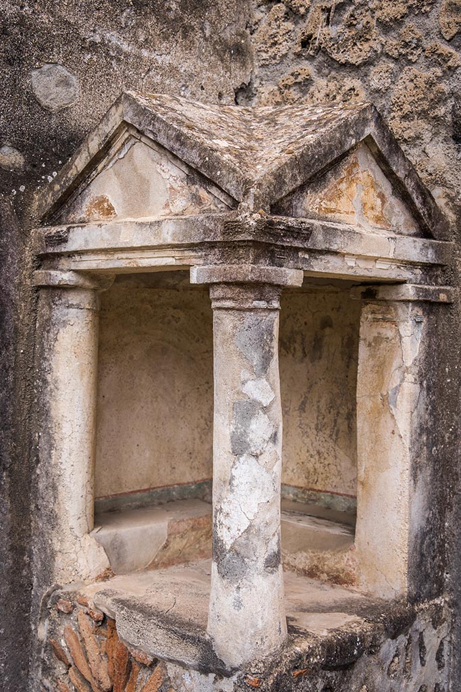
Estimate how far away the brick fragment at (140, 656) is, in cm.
373.8
